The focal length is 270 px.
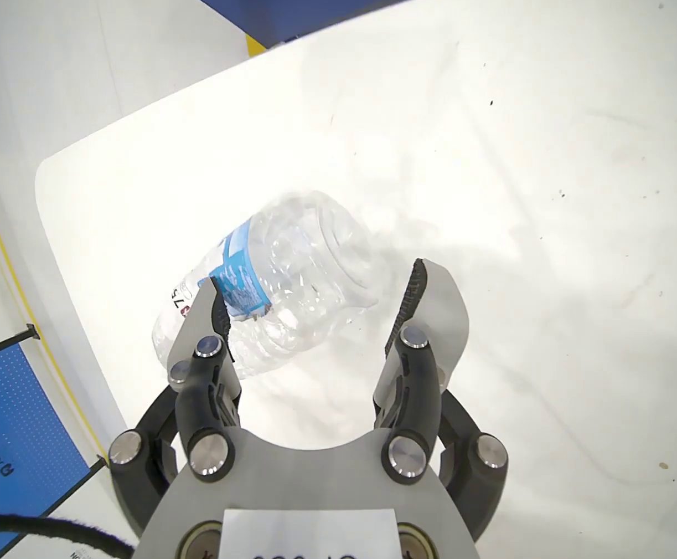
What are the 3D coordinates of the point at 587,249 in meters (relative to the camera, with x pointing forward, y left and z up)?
(0.110, -0.107, 0.013)

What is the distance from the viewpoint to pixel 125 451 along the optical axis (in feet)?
0.211

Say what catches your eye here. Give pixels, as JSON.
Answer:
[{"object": "clear water bottle", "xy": [293, 250]}]

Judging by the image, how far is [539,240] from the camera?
11.5cm

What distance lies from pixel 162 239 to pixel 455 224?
0.197 m

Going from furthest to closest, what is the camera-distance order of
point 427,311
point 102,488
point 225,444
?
point 102,488 → point 427,311 → point 225,444

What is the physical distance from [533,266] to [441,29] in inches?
4.24

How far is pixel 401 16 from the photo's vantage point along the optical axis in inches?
3.93

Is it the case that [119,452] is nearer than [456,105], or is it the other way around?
[119,452]

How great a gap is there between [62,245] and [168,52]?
0.913m

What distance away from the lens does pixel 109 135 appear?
0.170 meters

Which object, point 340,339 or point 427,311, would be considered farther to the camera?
point 340,339

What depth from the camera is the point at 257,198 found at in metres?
0.150

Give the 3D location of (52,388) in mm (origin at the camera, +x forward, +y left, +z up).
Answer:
(1947, 2412, -928)

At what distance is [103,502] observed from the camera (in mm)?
2203

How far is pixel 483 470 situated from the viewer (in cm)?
6.6

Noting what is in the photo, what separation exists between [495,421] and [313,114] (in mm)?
197

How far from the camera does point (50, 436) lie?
6.197 feet
